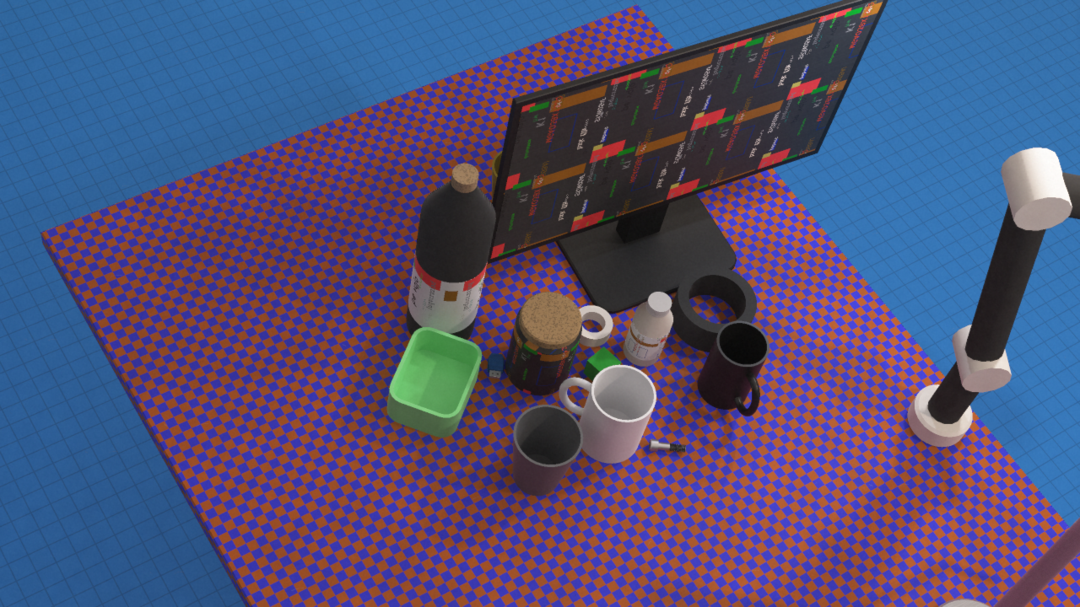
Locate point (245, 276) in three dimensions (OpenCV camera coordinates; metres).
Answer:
(-0.377, -0.035, 2.068)

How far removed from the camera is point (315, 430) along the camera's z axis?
1.962 meters

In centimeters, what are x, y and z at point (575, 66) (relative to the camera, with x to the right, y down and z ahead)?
(5.2, -34.5, 234.6)

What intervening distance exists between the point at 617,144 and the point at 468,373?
0.349m

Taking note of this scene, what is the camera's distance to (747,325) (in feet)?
6.598

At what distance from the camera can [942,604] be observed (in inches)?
76.41

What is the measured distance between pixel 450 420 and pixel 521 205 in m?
0.273

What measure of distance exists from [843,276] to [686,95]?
0.435m

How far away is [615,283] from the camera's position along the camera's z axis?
213.2 centimetres

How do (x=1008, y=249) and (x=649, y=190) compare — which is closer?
(x=1008, y=249)

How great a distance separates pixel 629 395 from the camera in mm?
1997

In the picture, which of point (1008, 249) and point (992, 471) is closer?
point (1008, 249)

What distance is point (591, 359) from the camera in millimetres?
2037

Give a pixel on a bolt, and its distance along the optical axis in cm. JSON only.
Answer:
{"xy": [665, 446], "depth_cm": 200.6}

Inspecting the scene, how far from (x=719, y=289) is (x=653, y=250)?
104 millimetres

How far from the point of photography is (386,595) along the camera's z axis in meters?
1.858

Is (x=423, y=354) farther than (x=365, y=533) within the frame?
Yes

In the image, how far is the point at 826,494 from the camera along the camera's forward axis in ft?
6.612
